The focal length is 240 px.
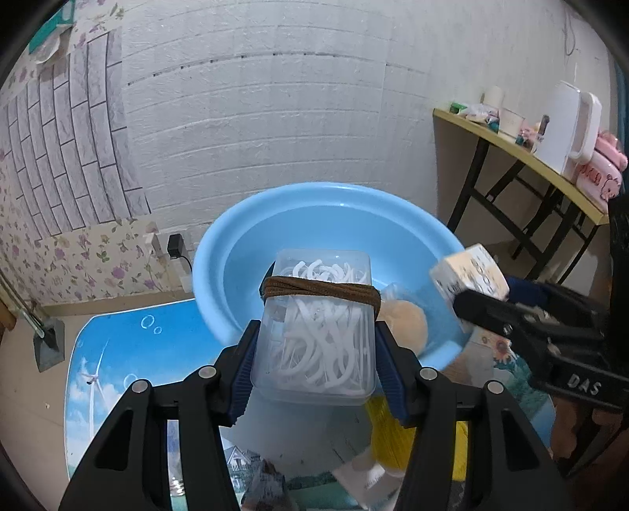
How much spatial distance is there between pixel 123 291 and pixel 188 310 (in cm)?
83.5

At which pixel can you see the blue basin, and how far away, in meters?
(244, 236), 0.250 meters

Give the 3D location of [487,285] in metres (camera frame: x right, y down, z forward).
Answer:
(0.114, 0.015, 0.130)

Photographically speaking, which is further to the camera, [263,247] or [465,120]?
[465,120]

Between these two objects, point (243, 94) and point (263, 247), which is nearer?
point (263, 247)

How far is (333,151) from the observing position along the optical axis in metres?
0.638

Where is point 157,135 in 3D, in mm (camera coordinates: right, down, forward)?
(-410, -330, 460)

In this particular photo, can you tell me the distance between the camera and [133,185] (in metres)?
0.525

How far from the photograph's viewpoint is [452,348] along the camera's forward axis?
13.2 cm

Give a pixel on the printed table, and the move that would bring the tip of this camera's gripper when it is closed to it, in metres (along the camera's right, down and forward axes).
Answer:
(118, 346), offset (-0.238, 0.066, 0.075)

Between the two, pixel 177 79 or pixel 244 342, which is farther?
pixel 177 79

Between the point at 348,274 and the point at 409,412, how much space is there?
0.074m

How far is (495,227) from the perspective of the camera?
3.644ft

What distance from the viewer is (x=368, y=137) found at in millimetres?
626

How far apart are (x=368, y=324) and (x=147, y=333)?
26.1 cm

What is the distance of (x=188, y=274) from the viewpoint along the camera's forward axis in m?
0.796

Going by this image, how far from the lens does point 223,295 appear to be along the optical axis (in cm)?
18.5

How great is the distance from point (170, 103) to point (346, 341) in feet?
2.130

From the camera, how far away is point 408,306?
15.1 cm

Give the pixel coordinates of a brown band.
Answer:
(322,293)
